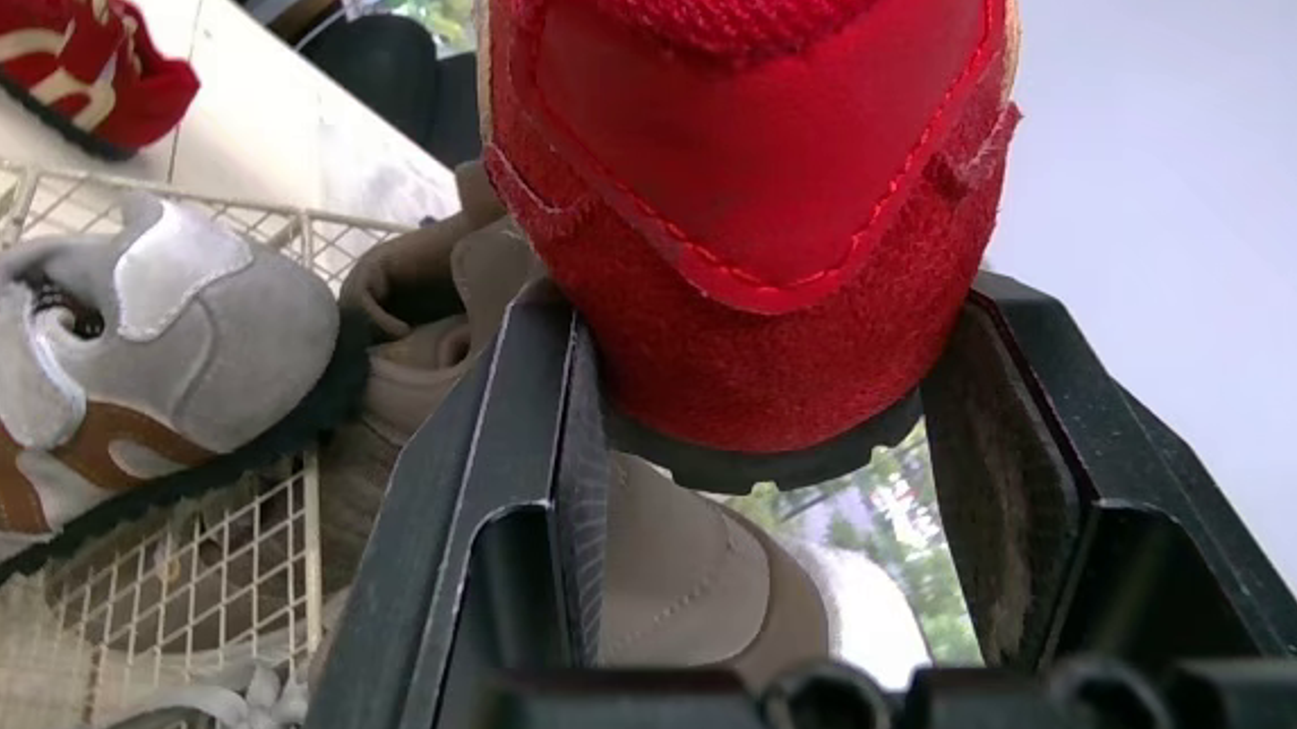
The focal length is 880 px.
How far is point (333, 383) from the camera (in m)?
0.241
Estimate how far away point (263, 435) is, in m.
0.235
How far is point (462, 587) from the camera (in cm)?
6.1
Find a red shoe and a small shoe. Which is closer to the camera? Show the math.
Red shoe: at (57, 41), depth ≈ 44.5 cm
Small shoe: at (161, 358), depth ≈ 20.7 cm
Compare the depths: 20.7 < 44.5
Closer: small shoe
